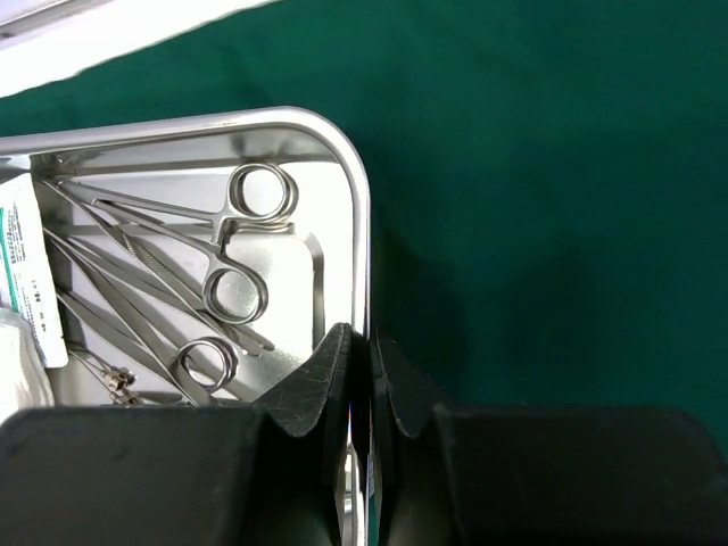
Query: Depth check: which is nearer the camera, the white-green packet located at (25, 267) or the steel tray located at (286, 120)?
Options: the white-green packet | the steel tray
Result: the steel tray
Query: Depth check: which is nearer the camera, the spot at (584, 130) or the spot at (173, 88)?
Options: the spot at (173, 88) | the spot at (584, 130)
Result: the spot at (584, 130)
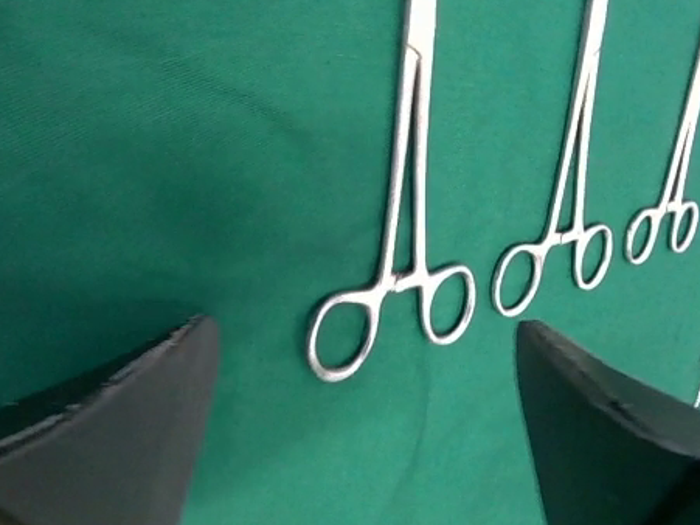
Query: Depth check: which is nearer the camera, the dark green cloth drape located at (129, 114) or the spot at (253, 448)?
Options: the dark green cloth drape located at (129, 114) | the spot at (253, 448)
Result: the dark green cloth drape located at (129, 114)
Query: Depth check: which is nearer the camera, the spot at (511, 521) or the spot at (78, 34)?
Options: the spot at (78, 34) | the spot at (511, 521)
Result: the spot at (78, 34)
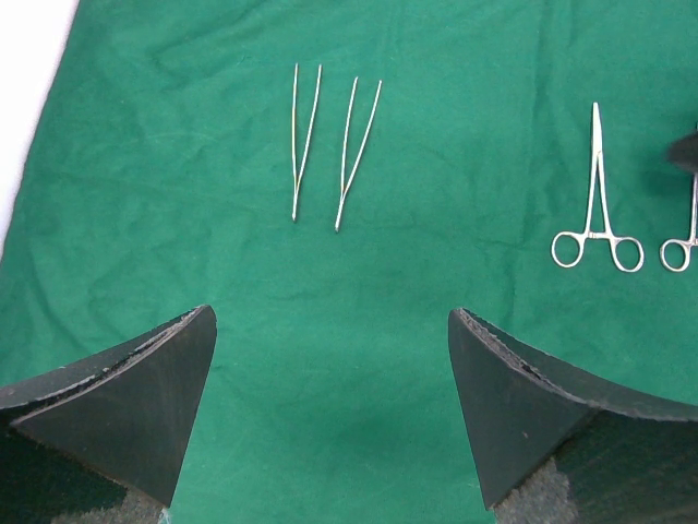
Query: Depth check: which is nearer the camera, the forceps located at (593, 198) or the spot at (153, 456)?
Options: the forceps located at (593, 198) | the spot at (153, 456)
Result: the spot at (153, 456)
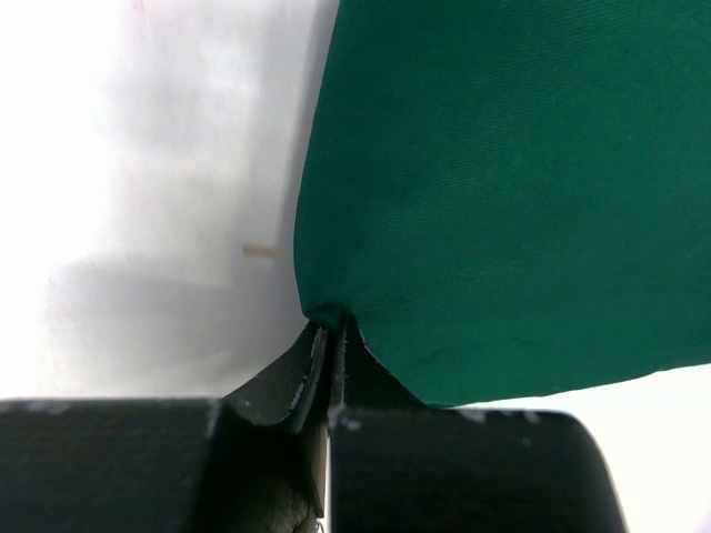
Query: Depth check: which is nearer the camera, the spot at (306, 60) or the spot at (346, 253)?
Options: the spot at (346, 253) | the spot at (306, 60)
Result: the spot at (306, 60)
